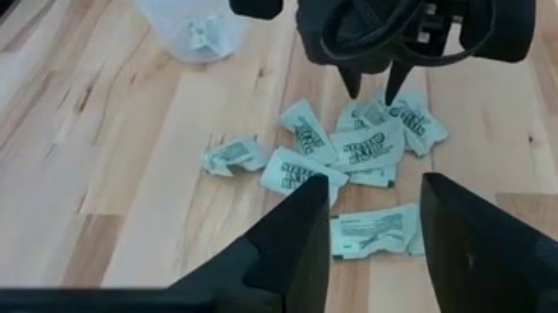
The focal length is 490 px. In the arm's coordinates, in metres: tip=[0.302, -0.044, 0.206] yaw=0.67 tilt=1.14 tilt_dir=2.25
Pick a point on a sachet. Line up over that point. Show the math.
Sachet: at (206, 34)
Going straight down, the gripper lands: below the image
Error right in the image ≈ -0.128 m
Error up in the image ≈ 0.288 m
Image right, in the arm's axes = (cos(yaw), sin(yaw)) = (cos(0.67), sin(0.67)) = (0.784, 0.621)
Image up, in the arm's axes = (-sin(yaw), cos(yaw)) = (-0.621, 0.784)
Move = error right × image right + error up × image up = -0.128 × (0.784, 0.621) + 0.288 × (-0.621, 0.784) = (-0.279, 0.146) m
New position = tip + move = (0.302, -0.044) + (-0.279, 0.146) = (0.023, 0.102) m
Length of the move = √((-0.279)² + 0.146²) = 0.315 m
Lined up already (within 0.02 m)? 0.315 ≥ 0.02, so no
